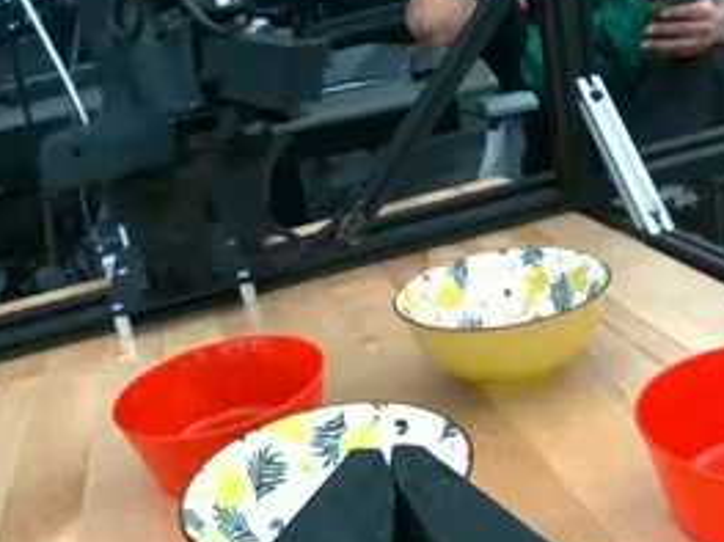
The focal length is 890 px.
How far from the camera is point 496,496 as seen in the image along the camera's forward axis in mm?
414

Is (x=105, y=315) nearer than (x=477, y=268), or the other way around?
(x=477, y=268)

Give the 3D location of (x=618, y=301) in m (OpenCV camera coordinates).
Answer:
(0.169, 0.021, 0.604)

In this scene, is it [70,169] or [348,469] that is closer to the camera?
[348,469]

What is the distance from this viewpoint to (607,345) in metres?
0.54

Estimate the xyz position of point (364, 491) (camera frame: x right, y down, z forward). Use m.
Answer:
(0.000, 0.022, 0.088)

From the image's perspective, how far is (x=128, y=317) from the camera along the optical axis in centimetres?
73.5

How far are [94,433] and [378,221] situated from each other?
34.9cm

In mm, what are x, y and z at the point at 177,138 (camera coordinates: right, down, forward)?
(-93, -66, 449)

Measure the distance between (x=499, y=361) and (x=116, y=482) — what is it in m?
0.23

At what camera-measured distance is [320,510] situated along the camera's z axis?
83 mm

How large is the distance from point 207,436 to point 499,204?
465 mm

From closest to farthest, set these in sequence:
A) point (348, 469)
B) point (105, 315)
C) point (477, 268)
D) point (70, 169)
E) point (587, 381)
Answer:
point (348, 469) < point (70, 169) < point (587, 381) < point (477, 268) < point (105, 315)

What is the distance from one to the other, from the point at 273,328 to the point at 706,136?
1.502 feet

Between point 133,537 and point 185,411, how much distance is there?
0.10 m

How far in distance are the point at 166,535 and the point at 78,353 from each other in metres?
0.32

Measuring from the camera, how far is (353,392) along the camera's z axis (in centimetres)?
55.0

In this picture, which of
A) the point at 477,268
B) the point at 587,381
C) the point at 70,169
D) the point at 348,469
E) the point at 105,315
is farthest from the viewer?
the point at 105,315

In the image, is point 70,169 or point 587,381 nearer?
point 70,169

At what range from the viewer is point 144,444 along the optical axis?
442 mm

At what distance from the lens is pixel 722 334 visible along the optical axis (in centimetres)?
53.2

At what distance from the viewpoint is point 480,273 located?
0.57 meters

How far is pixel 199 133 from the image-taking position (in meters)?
0.47
